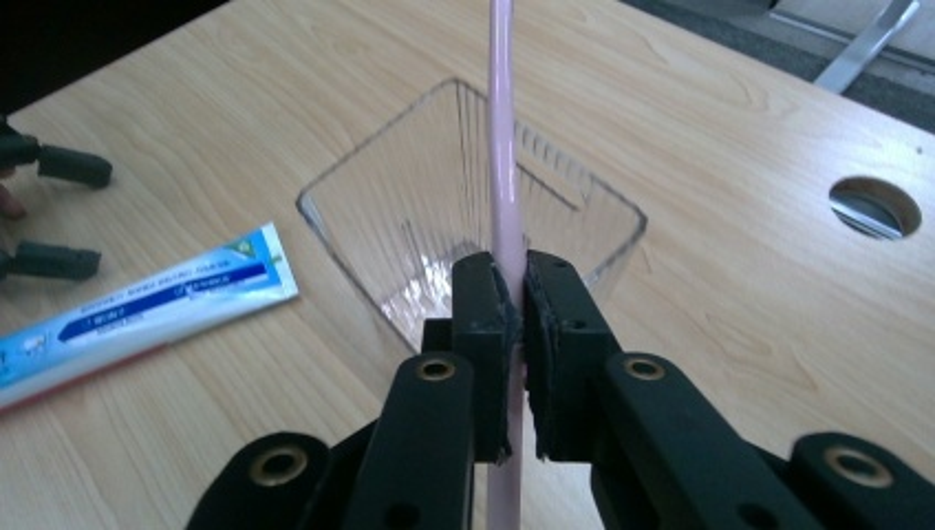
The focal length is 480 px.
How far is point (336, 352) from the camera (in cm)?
27.4
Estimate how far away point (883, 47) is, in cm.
119.7
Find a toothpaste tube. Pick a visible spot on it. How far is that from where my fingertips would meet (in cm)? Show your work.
Where the fingertips would meet: at (504, 292), depth ≈ 11.2 cm
Toothpaste tube: at (234, 281), depth ≈ 28.4 cm
Forward = object depth - fingertip depth = 28.4 - 11.2 = 17.2 cm
Right of the fingertips ≈ -14.7 cm
Down from the fingertips ≈ 0.4 cm
Straight-line distance = √(forward² + right² + down²) = √(17.2² + (-14.7)² + 0.4²) = 22.6 cm
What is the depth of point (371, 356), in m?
0.271
